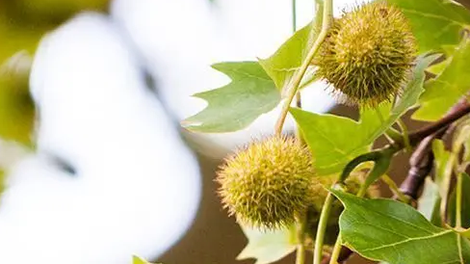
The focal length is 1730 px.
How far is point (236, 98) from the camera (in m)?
0.521
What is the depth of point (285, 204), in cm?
49.0
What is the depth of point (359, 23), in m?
0.482
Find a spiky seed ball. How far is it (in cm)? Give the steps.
Location: (369, 53)
Edges: (346, 97), (394, 6)
Size in the image = √((394 - 346)² + (97 - 6)²) = 103 px
Actual size ≈ 2.9 cm
Depth = focal length · actual size / size in the image = 1730 · 2.9 / 103 = 48.7 cm
